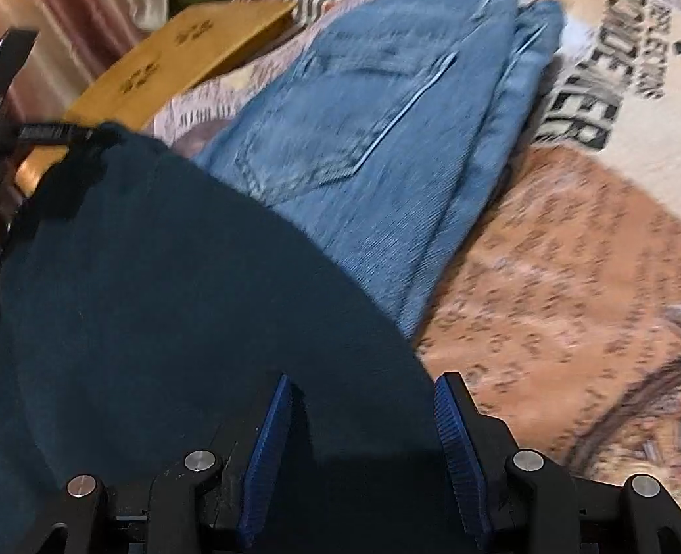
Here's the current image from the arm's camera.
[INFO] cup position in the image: Not visible.
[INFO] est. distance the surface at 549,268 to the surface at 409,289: 6.6 centimetres.
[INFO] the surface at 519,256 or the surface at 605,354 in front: The surface at 605,354.
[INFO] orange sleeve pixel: Can't see any orange sleeve.
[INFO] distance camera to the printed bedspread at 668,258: 14.2 centimetres.
